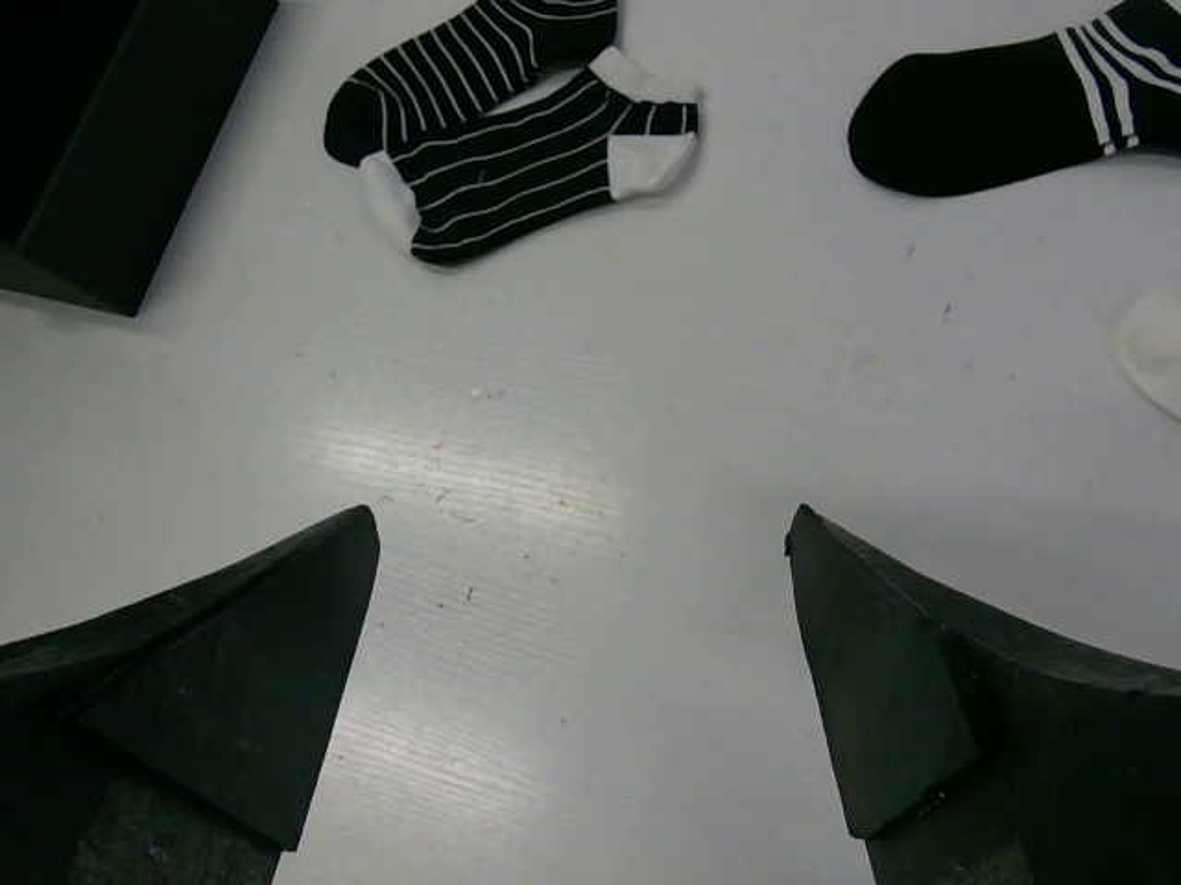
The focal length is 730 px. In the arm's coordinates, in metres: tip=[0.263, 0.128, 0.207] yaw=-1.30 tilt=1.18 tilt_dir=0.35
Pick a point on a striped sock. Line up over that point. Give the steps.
Striped sock: pixel (456, 194)
Where the gripper would land: (677, 602)
Gap right in the picture ≈ -0.117 m
Gap up in the picture ≈ 0.223 m
Picture right, in the arm's axes = (cos(yaw), sin(yaw)) = (cos(-1.30), sin(-1.30)) = (0.267, -0.964)
Picture up, in the arm's axes = (-sin(yaw), cos(yaw)) = (0.964, 0.267)
Move = gap right × picture right + gap up × picture up = -0.117 × (0.267, -0.964) + 0.223 × (0.964, 0.267) = (0.184, 0.172) m
Target = tip + move = (0.263, 0.128) + (0.184, 0.172) = (0.447, 0.300) m
Distance to move = √(0.184² + 0.172²) = 0.252 m
Already lined up (within 0.02 m)? 0.252 ≥ 0.02, so no
